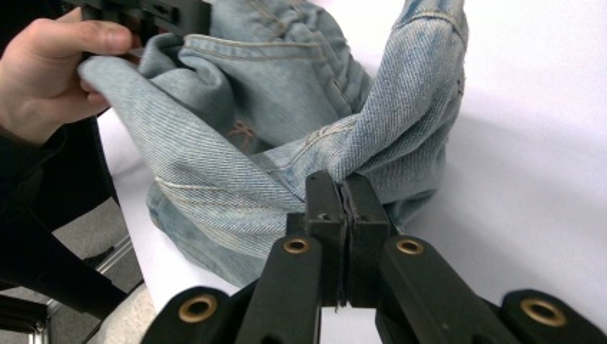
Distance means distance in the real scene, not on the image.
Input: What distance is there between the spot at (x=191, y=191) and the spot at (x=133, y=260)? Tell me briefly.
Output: About 131.5 cm.
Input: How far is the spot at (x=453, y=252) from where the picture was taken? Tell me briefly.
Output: About 18.4 cm from the camera.
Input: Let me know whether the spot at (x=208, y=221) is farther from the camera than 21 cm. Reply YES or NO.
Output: NO
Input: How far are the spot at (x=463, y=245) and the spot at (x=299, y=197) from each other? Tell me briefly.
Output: approx 12.2 cm
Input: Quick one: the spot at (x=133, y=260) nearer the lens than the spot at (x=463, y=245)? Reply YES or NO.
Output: NO
